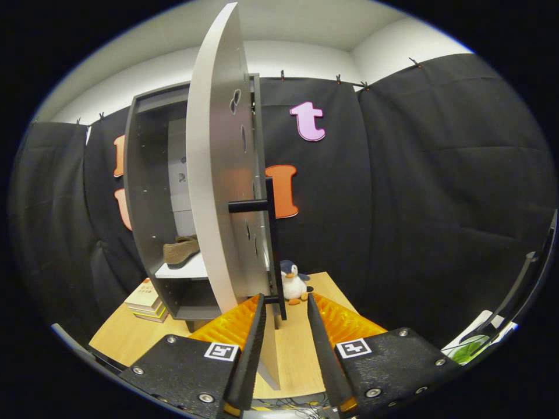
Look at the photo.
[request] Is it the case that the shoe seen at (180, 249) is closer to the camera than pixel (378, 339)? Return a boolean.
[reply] false
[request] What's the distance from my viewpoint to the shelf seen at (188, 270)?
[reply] 49.9 cm
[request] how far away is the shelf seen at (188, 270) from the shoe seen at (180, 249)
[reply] 8.7 cm
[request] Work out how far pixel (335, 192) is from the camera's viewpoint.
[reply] 119.5 cm
